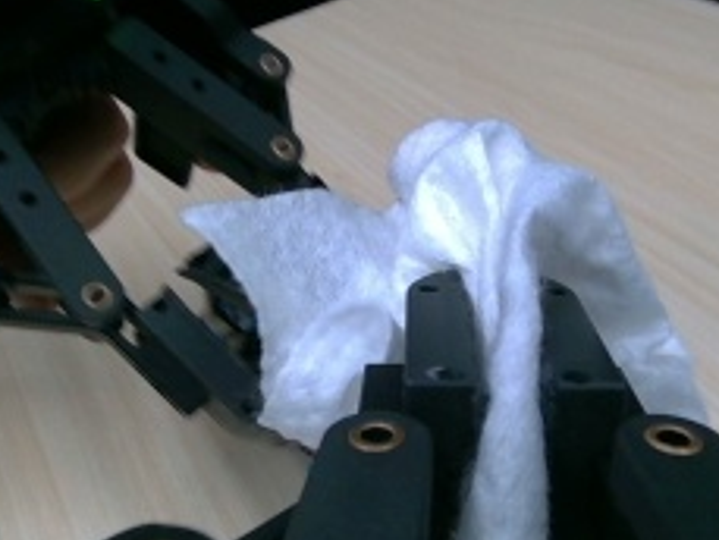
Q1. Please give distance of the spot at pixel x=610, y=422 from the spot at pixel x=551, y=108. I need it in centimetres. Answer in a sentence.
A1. It's about 34.8 cm.

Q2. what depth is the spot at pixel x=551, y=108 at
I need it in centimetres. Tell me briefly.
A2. 39.2 cm from the camera.

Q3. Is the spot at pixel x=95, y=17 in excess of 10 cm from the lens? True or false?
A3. true

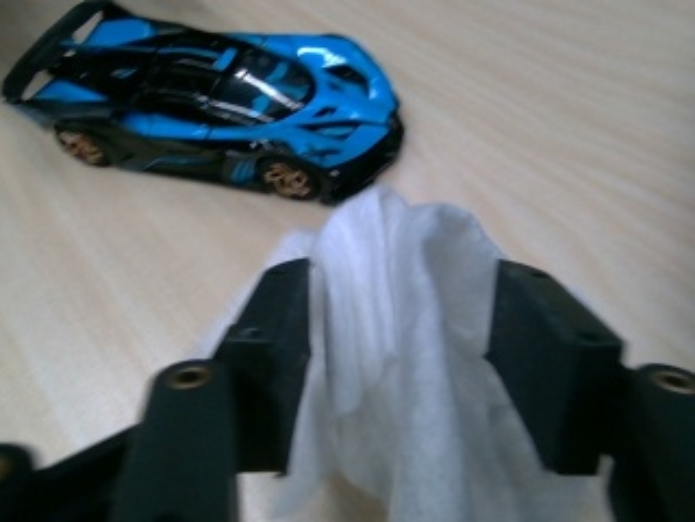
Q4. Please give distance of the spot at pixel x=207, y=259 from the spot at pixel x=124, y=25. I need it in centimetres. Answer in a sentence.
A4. It's about 11.3 cm.

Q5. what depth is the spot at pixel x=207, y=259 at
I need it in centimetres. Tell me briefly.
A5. 16.8 cm from the camera.

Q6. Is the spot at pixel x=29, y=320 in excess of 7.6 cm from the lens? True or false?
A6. true

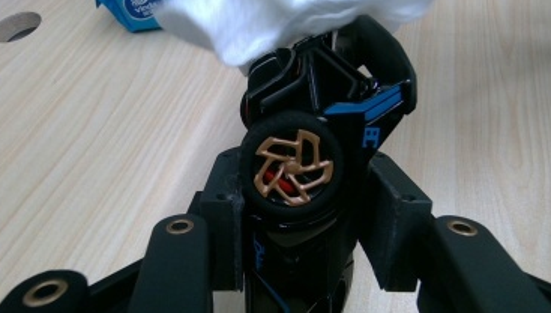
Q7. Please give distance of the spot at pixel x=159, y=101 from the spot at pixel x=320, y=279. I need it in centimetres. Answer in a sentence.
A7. It's about 20.9 cm.

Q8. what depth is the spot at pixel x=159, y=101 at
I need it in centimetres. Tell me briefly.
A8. 25.4 cm from the camera.

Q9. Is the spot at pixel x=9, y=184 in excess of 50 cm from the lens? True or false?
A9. false

